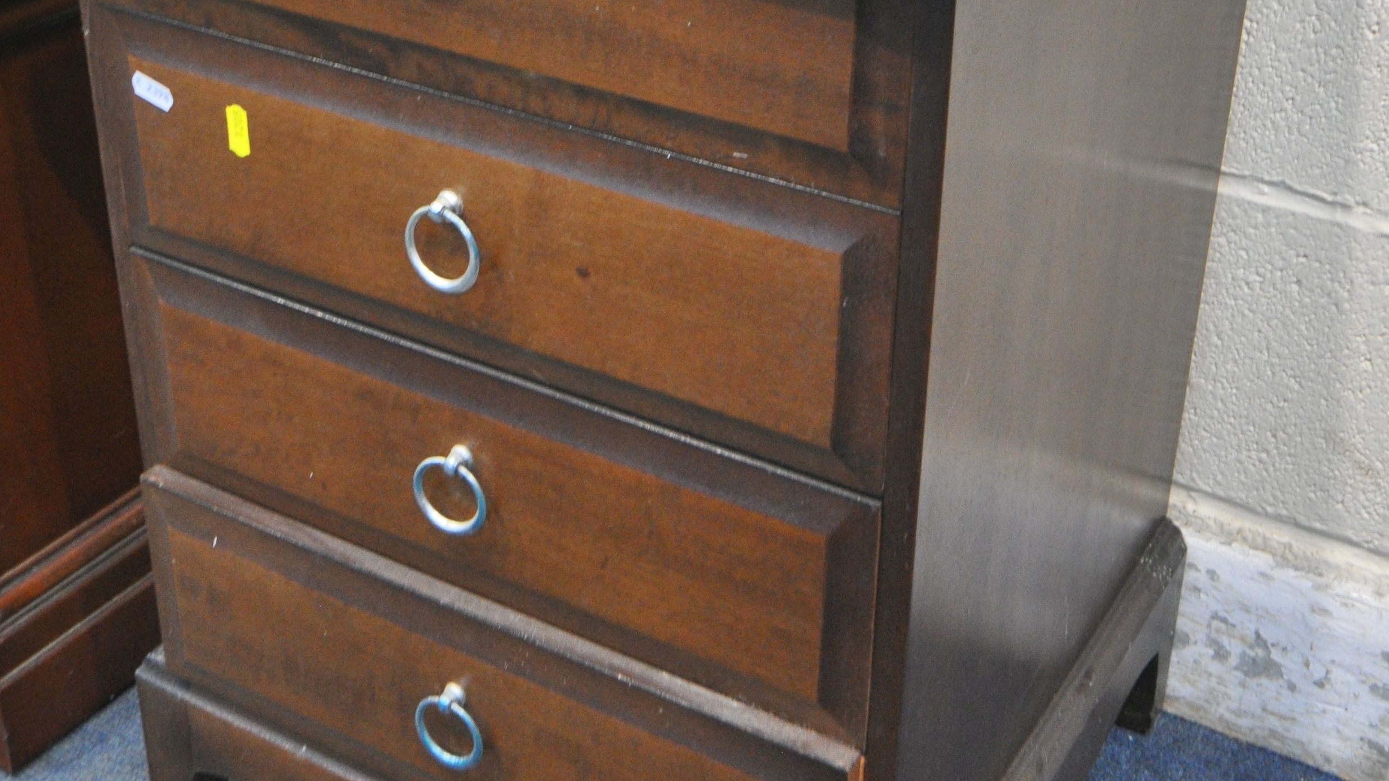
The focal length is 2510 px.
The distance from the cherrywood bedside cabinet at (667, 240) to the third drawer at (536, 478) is 0.17 meters.
